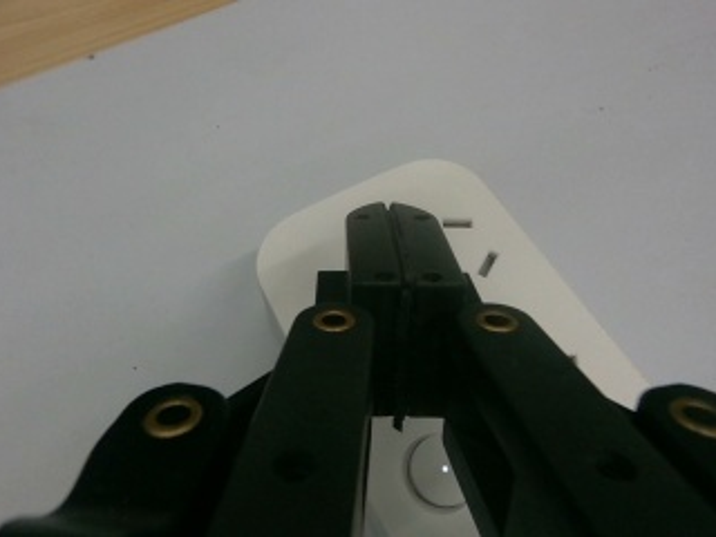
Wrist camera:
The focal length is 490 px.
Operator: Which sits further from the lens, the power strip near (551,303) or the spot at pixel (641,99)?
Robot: the spot at pixel (641,99)
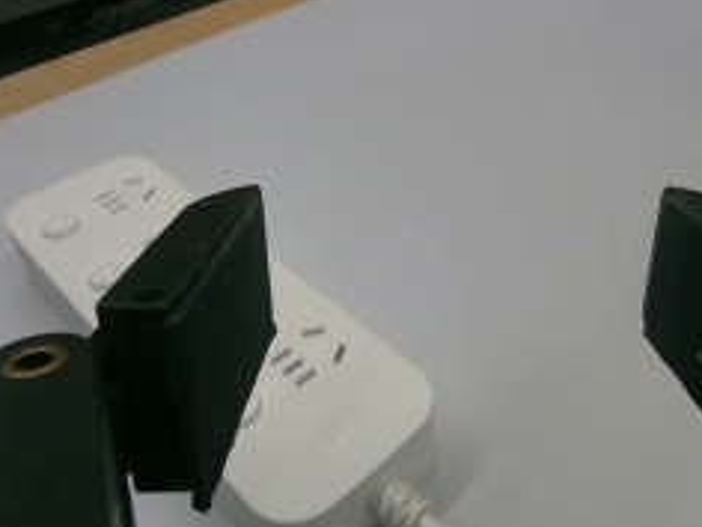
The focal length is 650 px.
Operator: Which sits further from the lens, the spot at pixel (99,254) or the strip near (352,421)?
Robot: the spot at pixel (99,254)
